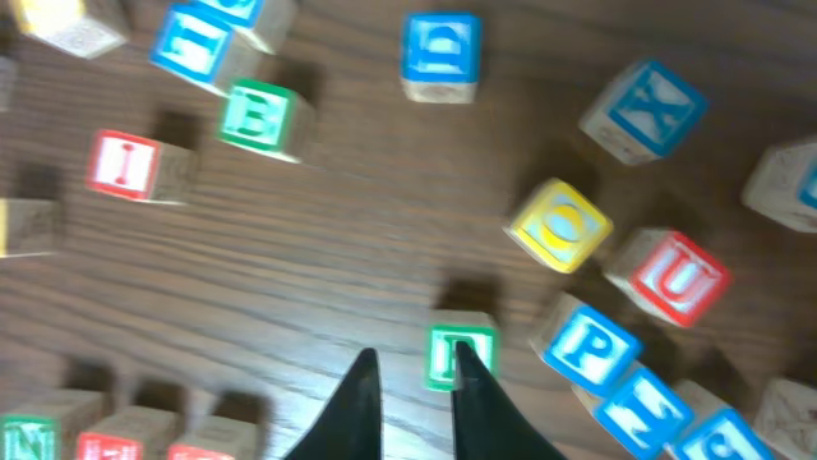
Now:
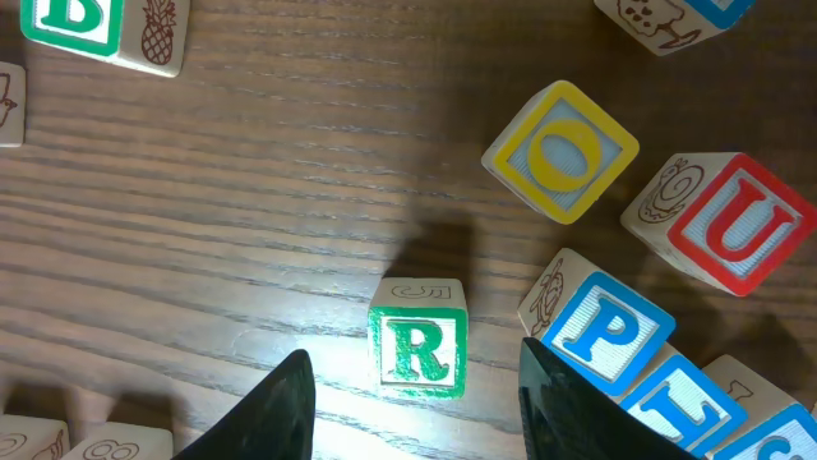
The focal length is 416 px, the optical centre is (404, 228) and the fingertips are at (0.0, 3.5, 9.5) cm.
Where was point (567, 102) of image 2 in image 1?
[560, 192]
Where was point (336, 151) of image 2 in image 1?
[405, 218]
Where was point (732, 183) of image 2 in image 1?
[670, 249]
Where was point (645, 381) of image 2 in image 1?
[621, 386]
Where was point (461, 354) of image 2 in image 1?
[493, 362]
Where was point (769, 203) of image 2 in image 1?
[696, 264]
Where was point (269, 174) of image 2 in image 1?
[356, 231]
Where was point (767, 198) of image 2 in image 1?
[695, 261]
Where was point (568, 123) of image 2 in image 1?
[562, 205]
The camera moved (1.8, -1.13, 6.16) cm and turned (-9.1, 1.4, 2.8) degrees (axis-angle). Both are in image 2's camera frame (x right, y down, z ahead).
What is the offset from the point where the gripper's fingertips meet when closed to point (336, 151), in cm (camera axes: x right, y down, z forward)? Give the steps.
Same point in image 1: (405, 218)
Lens distortion: small
With the camera's turn undone = (405, 218) rotated by (9.1, -1.4, -2.8) degrees = (393, 151)
Shift in x = 393 - 336 = 57 px
Pixels from centre = 393 - 404 = -11 px
Depth = (focal length * move right - pixels from centre * move ahead) / shift = (416 * 1.8 - (-11) * 6.16) / 57 = (748.8 - (-67.76)) / 57 = 816.56 / 57 = 14.3 cm
Right of the camera = (x - centre x) * depth / focal length = (336 - 404) * 14.3 / 416 = -2.3 cm
Down from the camera = (y - centre y) * depth / focal length = (151 - 228) * 14.3 / 416 = -2.6 cm
From the fingertips = (right, down, depth) - fingertips = (-2.3, -2.6, 14.3) - (0.0, 3.5, 9.5) = (-2.3, -6.1, 4.8) cm
Between the fingers? no
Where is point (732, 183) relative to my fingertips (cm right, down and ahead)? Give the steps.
Same point in image 1: (670, 249)
Lens distortion: small
With the camera's turn undone = (670, 249) rotated by (9.1, -1.4, -2.8) degrees = (657, 170)
Shift in x = 657 - 732 = -75 px
Pixels from centre = 657 - 404 = 253 px
Depth = (focal length * move right - pixels from centre * move ahead) / shift = (416 * 1.8 - 253 * 6.16) / (-75) = (748.8 - 1558.48) / (-75) = -809.68 / (-75) = 10.8 cm
Right of the camera = (x - centre x) * depth / focal length = (732 - 404) * 10.8 / 416 = 8.5 cm
Down from the camera = (y - centre y) * depth / focal length = (183 - 228) * 10.8 / 416 = -1.2 cm
From the fingertips = (right, down, depth) - fingertips = (8.5, -1.2, 10.8) - (0.0, 3.5, 9.5) = (8.5, -4.7, 1.3) cm
Between the fingers? no
